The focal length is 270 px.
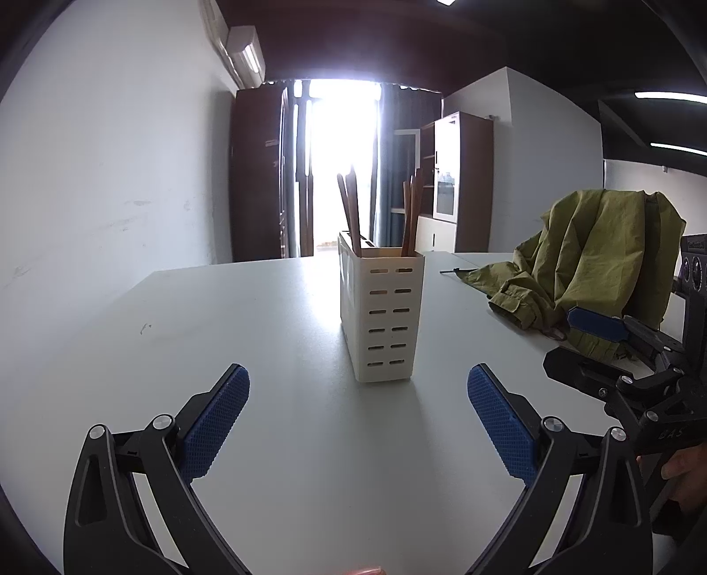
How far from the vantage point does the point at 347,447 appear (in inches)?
9.53

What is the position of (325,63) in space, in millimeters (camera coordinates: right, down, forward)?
(-328, -2469, 2079)

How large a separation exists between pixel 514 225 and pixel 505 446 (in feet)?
8.114

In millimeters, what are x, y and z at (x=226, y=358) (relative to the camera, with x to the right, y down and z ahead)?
(-200, 96, 378)

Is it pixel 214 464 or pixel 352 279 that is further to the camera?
pixel 352 279

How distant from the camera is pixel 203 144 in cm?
129.0

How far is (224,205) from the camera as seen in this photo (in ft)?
6.102

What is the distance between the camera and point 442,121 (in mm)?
2166

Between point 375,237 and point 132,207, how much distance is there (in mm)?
2819

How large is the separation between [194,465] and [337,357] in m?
0.338

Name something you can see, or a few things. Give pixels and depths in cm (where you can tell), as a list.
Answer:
- white wall (111, 177)
- olive green jacket (588, 261): 40.5 cm
- white table (221, 336): 43.6 cm
- cream slotted utensil holder (382, 316): 29.9 cm

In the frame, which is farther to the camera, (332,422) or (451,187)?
(451,187)

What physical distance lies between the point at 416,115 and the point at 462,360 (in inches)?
130.74

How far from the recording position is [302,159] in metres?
2.916

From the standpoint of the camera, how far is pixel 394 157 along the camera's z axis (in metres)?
2.893

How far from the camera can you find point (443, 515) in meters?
0.163

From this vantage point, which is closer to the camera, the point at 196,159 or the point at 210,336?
the point at 210,336

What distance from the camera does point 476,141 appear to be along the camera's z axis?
6.506 feet
